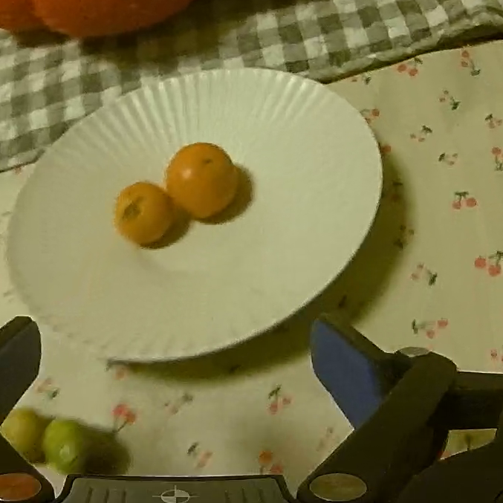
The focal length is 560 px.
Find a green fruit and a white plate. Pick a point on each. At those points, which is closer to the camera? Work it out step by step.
Green fruit: at (66, 440), depth: about 22.8 cm
White plate: at (223, 283), depth: about 27.9 cm
Comparison: 22.8 < 27.9
Closer to the camera: green fruit
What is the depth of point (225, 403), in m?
0.240
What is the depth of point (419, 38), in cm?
34.4
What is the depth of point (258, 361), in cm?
24.9
